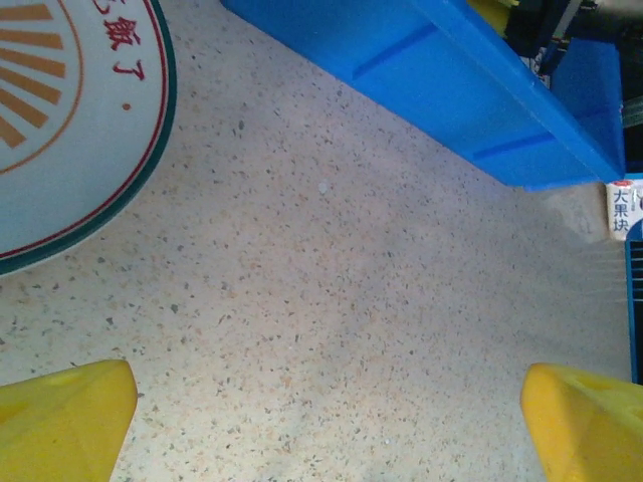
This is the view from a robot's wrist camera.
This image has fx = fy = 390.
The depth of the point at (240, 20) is 22.4 cm.
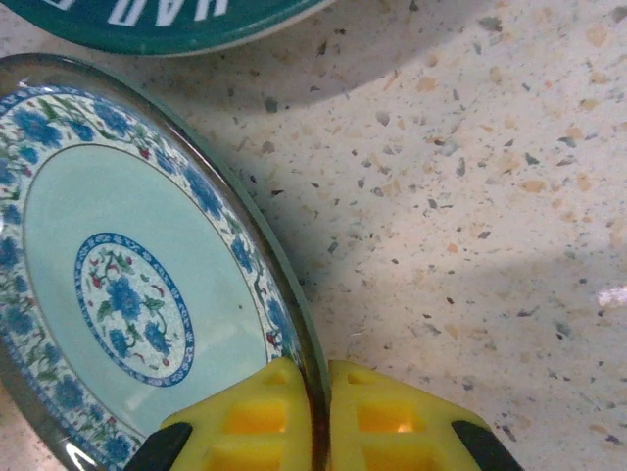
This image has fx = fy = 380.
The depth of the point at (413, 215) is 8.9 cm.
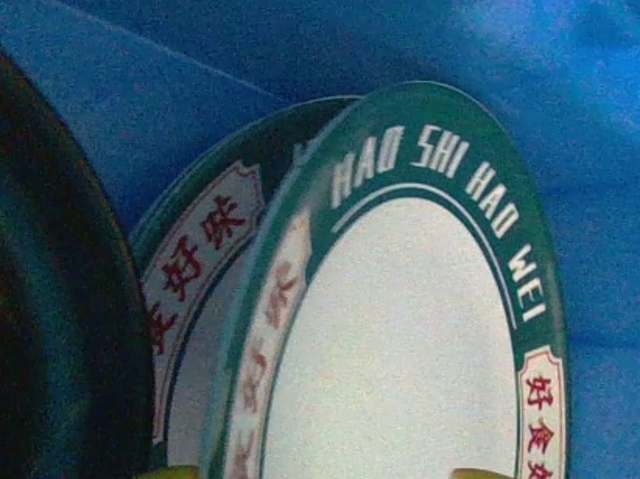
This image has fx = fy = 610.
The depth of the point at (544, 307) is 18.8 cm.
